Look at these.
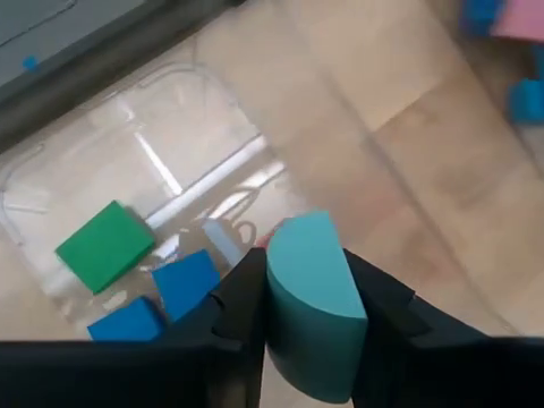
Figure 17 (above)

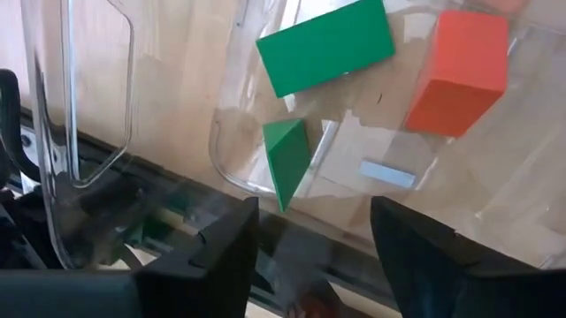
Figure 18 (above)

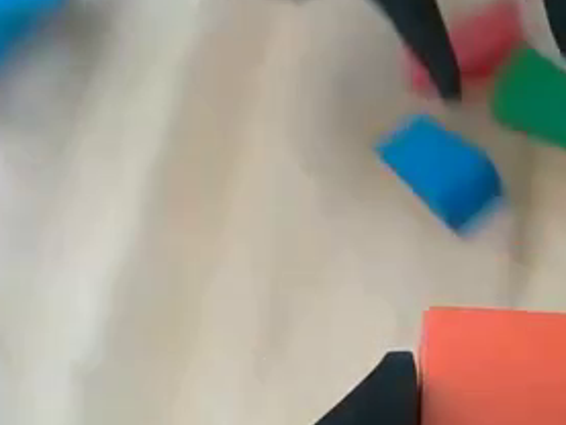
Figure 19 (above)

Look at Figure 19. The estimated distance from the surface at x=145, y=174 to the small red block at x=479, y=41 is 182 mm.
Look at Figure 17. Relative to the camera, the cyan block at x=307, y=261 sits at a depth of 89 mm.
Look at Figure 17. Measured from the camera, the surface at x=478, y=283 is 240 mm away.
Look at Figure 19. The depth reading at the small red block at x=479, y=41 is 315 mm.
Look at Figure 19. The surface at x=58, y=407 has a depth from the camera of 321 mm.
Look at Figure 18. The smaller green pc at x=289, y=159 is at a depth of 153 mm.
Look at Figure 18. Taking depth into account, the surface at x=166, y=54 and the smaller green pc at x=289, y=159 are 113 mm apart.
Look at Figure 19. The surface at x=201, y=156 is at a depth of 363 mm.
